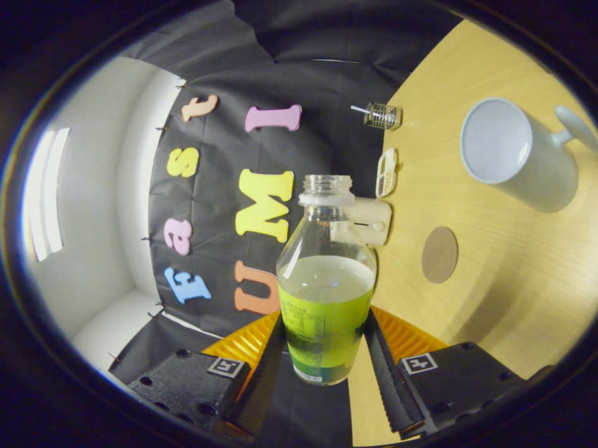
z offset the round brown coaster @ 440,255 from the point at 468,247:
7.1 cm
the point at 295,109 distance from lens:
79.1 cm
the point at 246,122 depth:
85.3 cm
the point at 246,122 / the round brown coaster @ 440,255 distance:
100.0 cm
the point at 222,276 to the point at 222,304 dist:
21.5 cm
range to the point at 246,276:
94.7 cm
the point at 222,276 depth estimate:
98.3 cm
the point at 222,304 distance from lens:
101.2 cm
